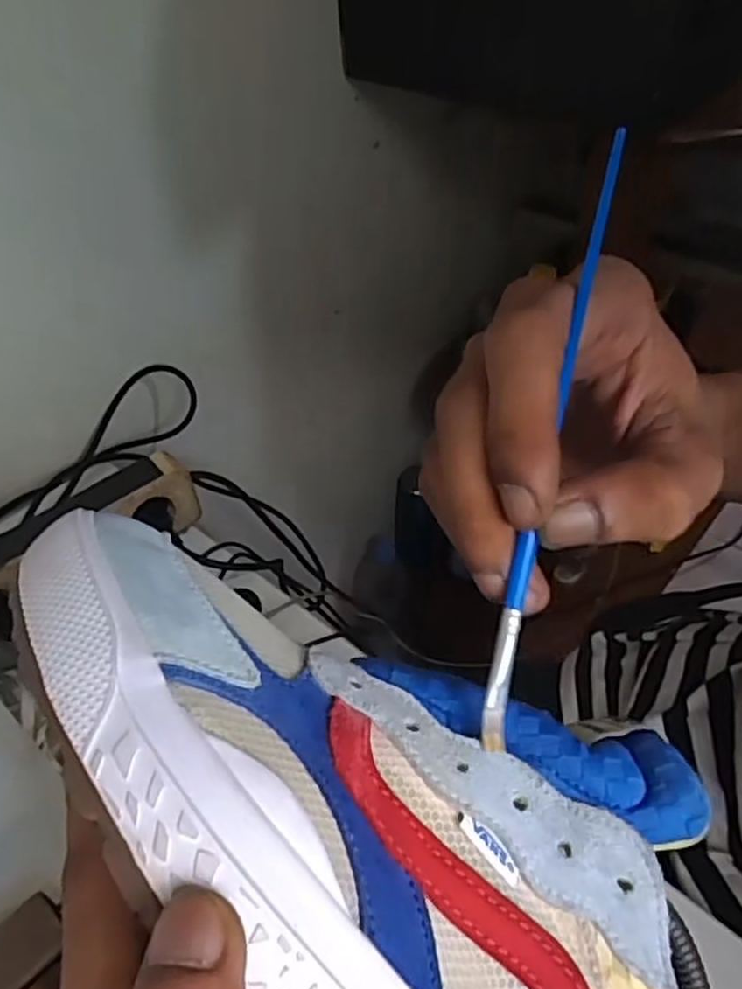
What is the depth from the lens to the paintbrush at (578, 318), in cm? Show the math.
Edges: (617, 129), (492, 753)
Physical span parallel to the image plane ≈ 16.9 cm
Span in pixels = √((617 - 492)² + (753 - 129)²) = 636 px
Focal length ≈ 700 px
Depth = focal length × physical span / span in pixels = 700 × 16.9 / 636 = 18.6 cm
